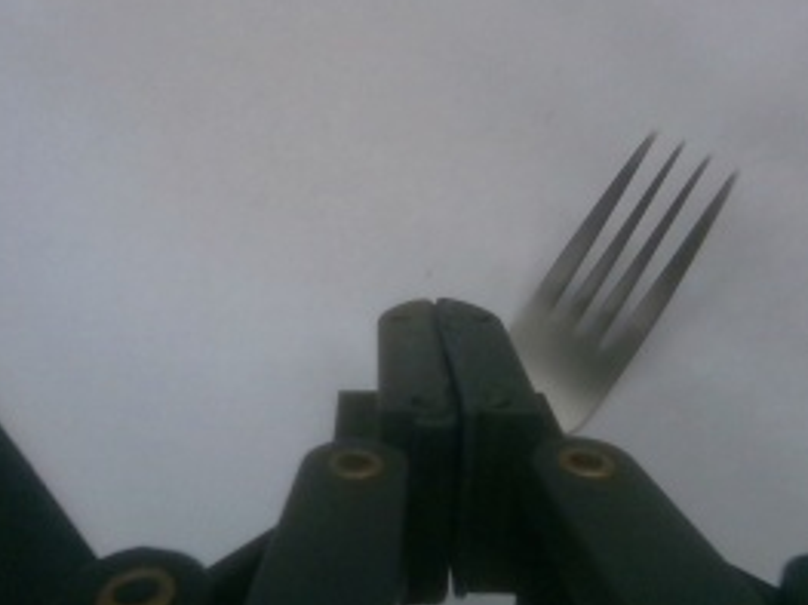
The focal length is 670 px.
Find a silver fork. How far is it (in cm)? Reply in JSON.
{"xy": [576, 333], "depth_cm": 14.3}
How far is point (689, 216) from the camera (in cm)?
14.6
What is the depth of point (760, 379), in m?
0.134
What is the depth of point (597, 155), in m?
0.154
